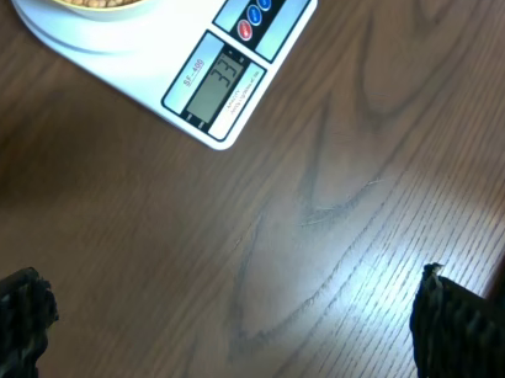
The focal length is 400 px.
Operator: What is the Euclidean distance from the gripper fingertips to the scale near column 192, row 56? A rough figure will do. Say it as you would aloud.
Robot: twenty-three centimetres
